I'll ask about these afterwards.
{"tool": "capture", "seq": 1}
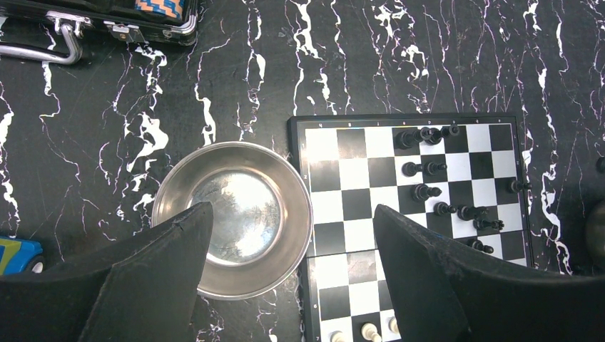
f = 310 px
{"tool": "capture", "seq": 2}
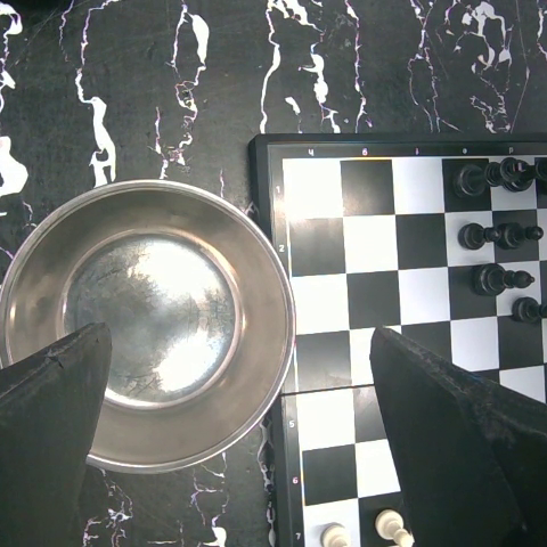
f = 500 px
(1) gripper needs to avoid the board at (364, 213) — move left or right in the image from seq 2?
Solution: left
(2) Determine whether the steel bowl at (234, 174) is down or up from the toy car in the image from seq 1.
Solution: up
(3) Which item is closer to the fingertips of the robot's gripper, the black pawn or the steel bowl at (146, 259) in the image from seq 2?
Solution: the steel bowl
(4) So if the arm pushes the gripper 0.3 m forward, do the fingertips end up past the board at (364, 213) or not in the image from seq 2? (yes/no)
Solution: yes
